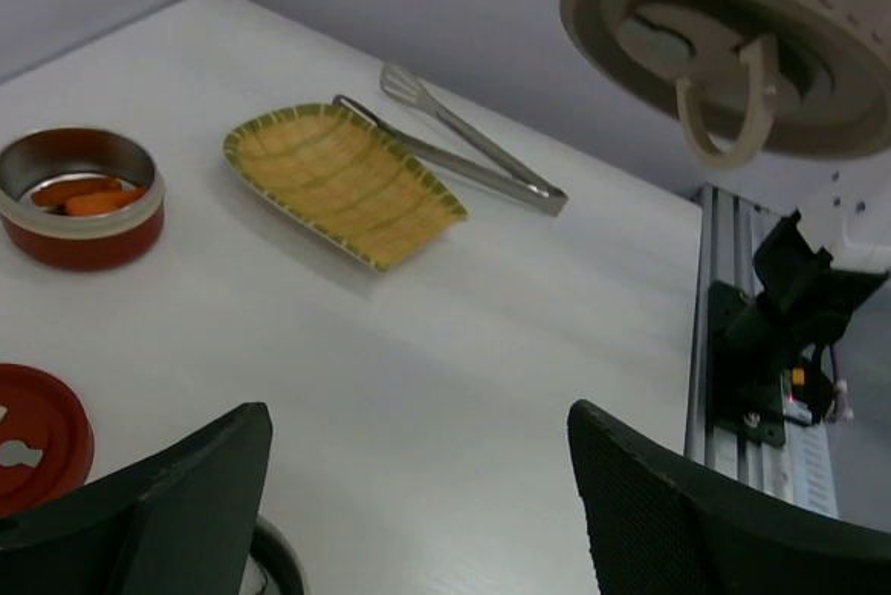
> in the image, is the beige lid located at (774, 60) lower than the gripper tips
No
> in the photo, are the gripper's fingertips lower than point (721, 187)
Yes
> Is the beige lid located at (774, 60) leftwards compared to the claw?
No
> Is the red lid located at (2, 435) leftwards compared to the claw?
Yes
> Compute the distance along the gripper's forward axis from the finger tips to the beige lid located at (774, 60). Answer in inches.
3.3 inches
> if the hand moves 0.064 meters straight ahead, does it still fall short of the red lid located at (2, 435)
Yes
